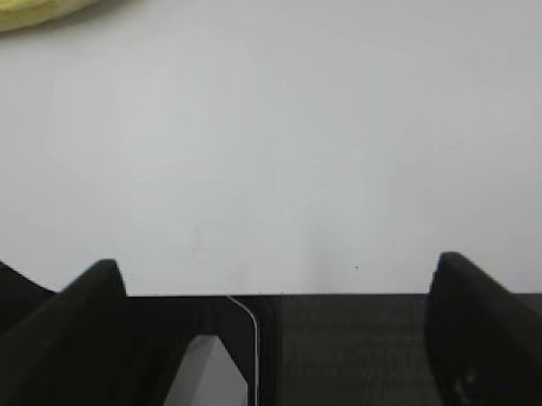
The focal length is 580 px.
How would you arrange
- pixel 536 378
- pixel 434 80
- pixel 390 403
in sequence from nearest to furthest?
pixel 536 378 → pixel 434 80 → pixel 390 403

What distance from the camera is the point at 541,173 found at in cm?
25.9

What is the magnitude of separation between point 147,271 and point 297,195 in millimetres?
78

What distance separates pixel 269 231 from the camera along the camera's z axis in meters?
0.27

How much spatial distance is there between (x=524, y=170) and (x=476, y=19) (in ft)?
0.23

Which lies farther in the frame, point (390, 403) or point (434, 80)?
point (390, 403)

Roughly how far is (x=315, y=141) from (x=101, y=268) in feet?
0.54

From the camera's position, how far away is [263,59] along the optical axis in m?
0.26

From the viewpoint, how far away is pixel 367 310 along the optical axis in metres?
1.05

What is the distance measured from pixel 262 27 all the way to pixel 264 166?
6.4cm

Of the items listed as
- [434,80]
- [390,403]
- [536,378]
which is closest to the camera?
[536,378]

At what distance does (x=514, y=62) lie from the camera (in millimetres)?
257

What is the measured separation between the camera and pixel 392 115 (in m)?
0.26

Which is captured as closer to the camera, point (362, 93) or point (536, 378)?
point (536, 378)

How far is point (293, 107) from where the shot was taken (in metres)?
0.26

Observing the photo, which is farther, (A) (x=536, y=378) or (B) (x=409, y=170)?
(B) (x=409, y=170)

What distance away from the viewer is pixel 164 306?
29.6cm

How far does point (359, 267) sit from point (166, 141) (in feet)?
0.35

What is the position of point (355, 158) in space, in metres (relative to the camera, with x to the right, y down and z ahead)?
(0.039, -0.021, 0.263)

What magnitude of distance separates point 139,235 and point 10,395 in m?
0.20

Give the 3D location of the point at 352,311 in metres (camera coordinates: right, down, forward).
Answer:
(0.148, 0.196, 1.048)

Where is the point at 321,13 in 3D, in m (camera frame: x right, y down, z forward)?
(0.023, -0.086, 0.261)

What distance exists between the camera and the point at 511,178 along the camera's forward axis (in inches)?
10.23
